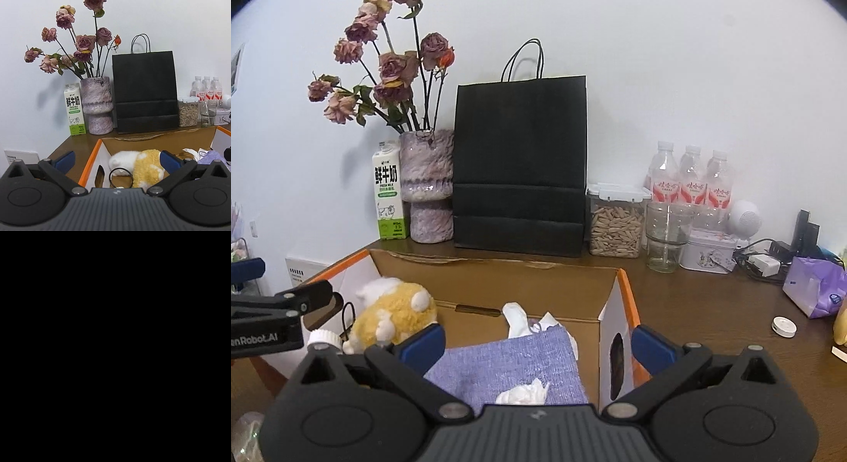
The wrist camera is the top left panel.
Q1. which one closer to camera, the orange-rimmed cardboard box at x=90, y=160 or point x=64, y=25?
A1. orange-rimmed cardboard box at x=90, y=160

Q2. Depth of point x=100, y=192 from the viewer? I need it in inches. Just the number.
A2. 2.2

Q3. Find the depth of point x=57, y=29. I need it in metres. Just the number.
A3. 0.583

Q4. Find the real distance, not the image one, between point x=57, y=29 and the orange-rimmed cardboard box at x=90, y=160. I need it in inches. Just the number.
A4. 28.7

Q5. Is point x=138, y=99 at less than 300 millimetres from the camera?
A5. No

